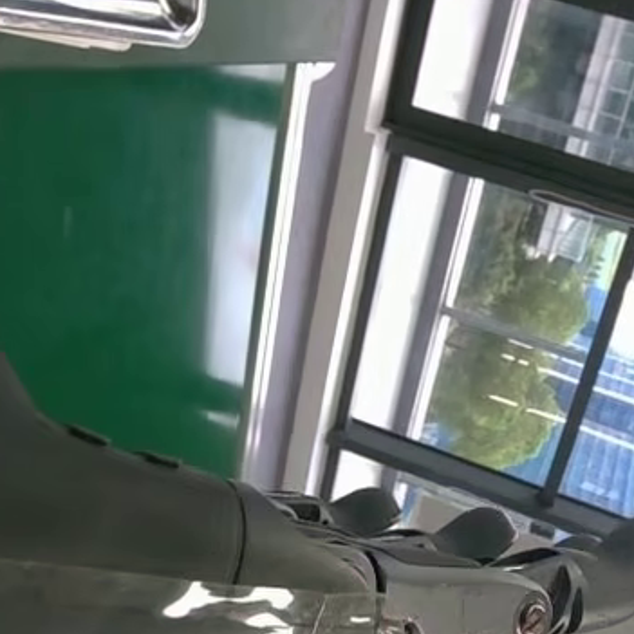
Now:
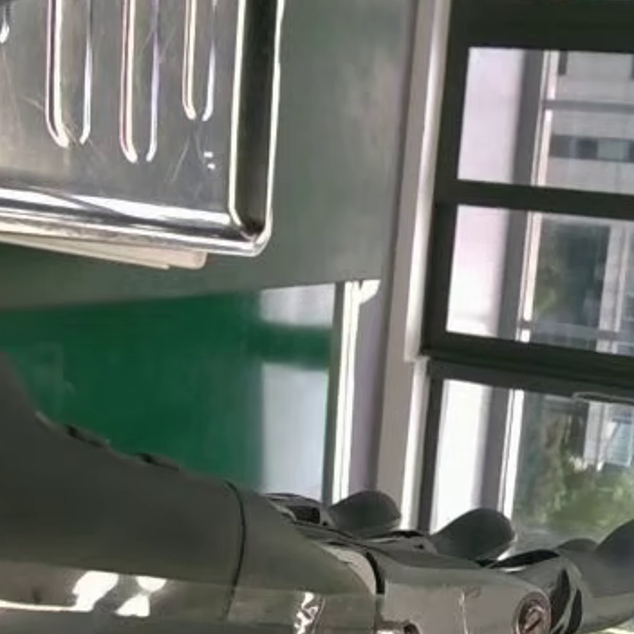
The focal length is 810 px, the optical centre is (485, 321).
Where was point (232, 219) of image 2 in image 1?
[159, 6]
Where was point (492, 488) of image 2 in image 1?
[439, 267]
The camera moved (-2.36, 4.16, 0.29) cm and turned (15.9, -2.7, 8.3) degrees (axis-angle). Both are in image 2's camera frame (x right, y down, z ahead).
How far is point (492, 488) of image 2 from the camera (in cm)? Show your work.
Same point in image 1: (439, 267)
Lens distortion: small
Corrected for the turn = (439, 267) rotated by (-15.9, 2.7, -8.3) degrees = (486, 498)
Shift in y = 498 − 488 = 10 px
Pixels from centre = 498 − 321 = 177 px
Depth = (focal length × move down − pixels from centre × move ahead) / shift = (810 × 4.16 − 177 × 0.29) / 10 = (3369.6 − 51.33) / 10 = 3318.27 / 10 = 331.8 cm
